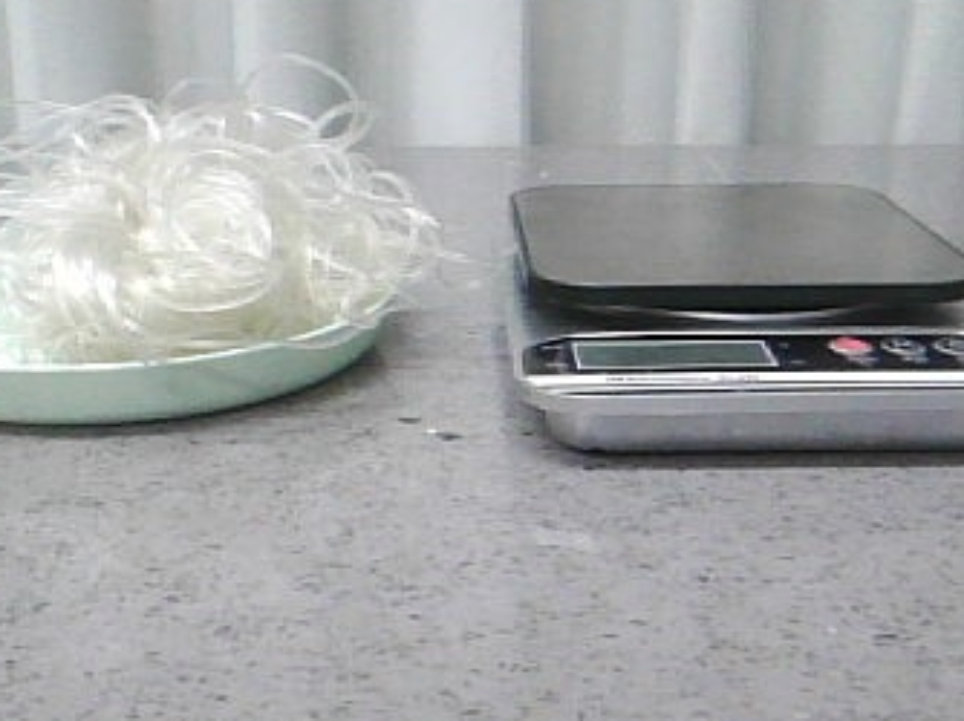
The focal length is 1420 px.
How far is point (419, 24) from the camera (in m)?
0.85
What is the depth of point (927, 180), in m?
0.85
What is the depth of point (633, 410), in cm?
36.2
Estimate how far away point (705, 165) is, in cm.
84.6
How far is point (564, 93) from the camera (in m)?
0.91
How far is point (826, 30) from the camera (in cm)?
89.4
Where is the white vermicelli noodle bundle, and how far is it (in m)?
(246, 209), 0.396 m
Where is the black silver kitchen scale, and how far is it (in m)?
(659, 318), 0.420 m
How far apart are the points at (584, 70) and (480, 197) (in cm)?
12.6
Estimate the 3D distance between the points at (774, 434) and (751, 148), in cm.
56.1
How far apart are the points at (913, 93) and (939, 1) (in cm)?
5.2
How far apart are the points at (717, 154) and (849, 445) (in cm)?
51.5
